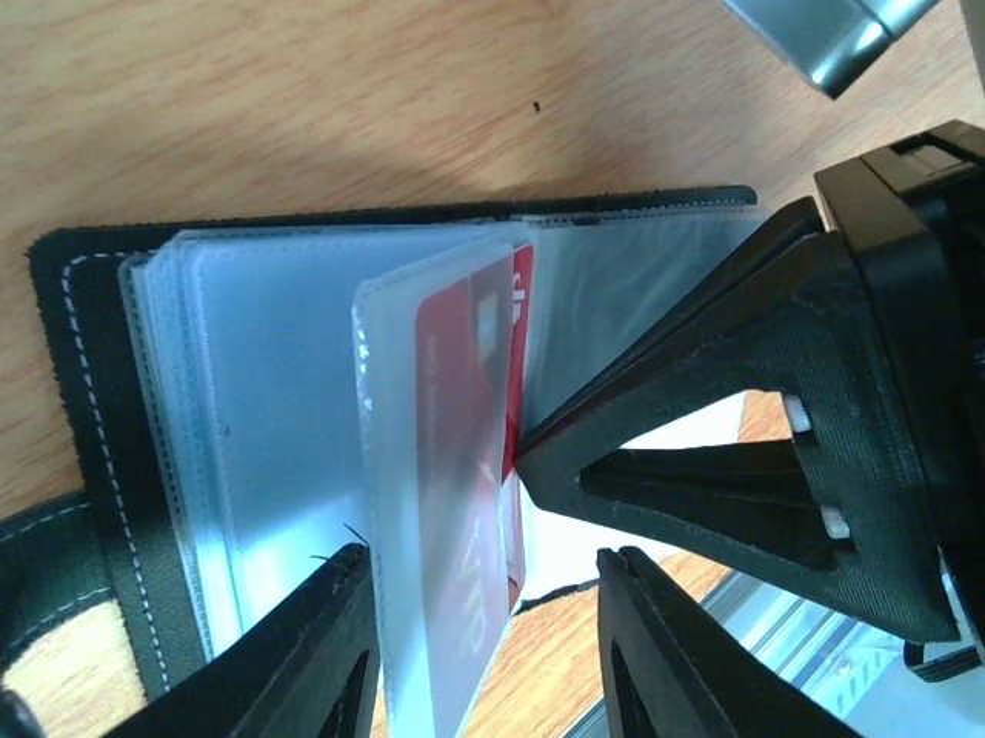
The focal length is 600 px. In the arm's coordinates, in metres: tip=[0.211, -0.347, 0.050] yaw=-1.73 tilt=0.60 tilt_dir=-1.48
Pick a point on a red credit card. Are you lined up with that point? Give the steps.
Red credit card: pixel (470, 369)
Spot straight below the gripper: (467, 553)
Offset right in the image ~ 0.004 m
Offset up in the image ~ 0.030 m
Image right, in the arm's axes = (cos(yaw), sin(yaw)) = (cos(-1.73), sin(-1.73)) = (-0.159, -0.987)
Image up, in the arm's axes = (-sin(yaw), cos(yaw)) = (0.987, -0.159)
Move = offset right * image right + offset up * image up = 0.004 * (-0.159, -0.987) + 0.030 * (0.987, -0.159) = (0.029, -0.009) m
Goal = tip + move = (0.211, -0.347) + (0.029, -0.009) = (0.240, -0.356) m
Distance to move = sqrt(0.029**2 + (-0.009)**2) = 0.030 m
Lined up (within 0.02 m)? 0.030 >= 0.02, so no
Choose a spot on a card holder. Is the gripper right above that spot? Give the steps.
Card holder: pixel (77, 308)
Spot straight below the gripper: (467, 553)
Offset right in the image ~ -0.048 m
Offset up in the image ~ 0.042 m
Image right, in the arm's axes = (cos(yaw), sin(yaw)) = (cos(-1.73), sin(-1.73)) = (-0.159, -0.987)
Image up, in the arm's axes = (-sin(yaw), cos(yaw)) = (0.987, -0.159)
Move = offset right * image right + offset up * image up = -0.048 * (-0.159, -0.987) + 0.042 * (0.987, -0.159) = (0.049, 0.041) m
Goal = tip + move = (0.211, -0.347) + (0.049, 0.041) = (0.260, -0.306) m
Distance to move = sqrt(0.049**2 + 0.041**2) = 0.064 m
Lined up (within 0.02 m)? 0.064 >= 0.02, so no
